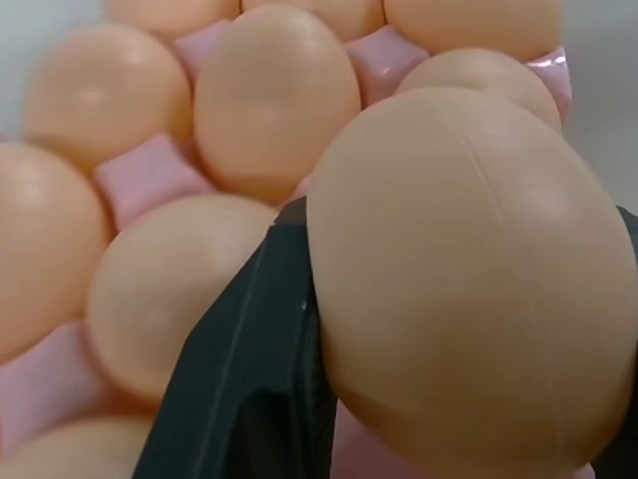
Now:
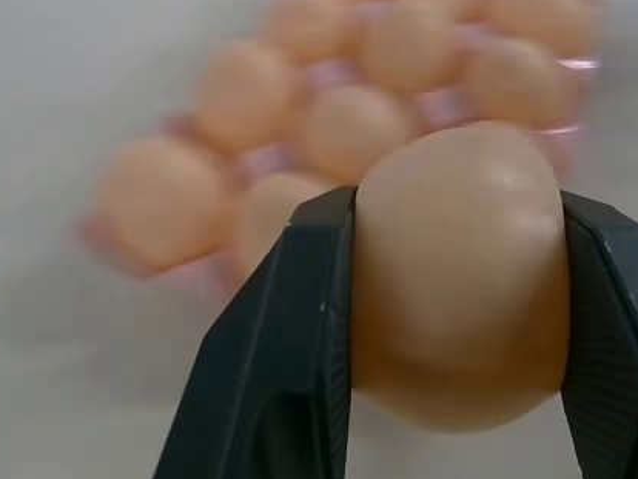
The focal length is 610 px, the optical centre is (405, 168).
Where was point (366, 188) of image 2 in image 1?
moved
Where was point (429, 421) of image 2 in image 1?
moved
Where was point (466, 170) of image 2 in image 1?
moved
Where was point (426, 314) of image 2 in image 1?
moved
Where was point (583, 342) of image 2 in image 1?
on the gripper
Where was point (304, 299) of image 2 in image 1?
on the gripper
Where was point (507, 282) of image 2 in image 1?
moved
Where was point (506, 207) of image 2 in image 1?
moved
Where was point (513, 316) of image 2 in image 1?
moved
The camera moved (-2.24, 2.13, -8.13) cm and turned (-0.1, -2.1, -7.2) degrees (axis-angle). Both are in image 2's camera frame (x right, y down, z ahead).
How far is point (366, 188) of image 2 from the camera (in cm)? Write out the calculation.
Match in image 1: it moved, so can't triangulate
Depth by eye ≈ 9.5 cm
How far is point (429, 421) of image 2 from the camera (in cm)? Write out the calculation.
Match in image 1: it moved, so can't triangulate
Depth by eye ≈ 8.7 cm
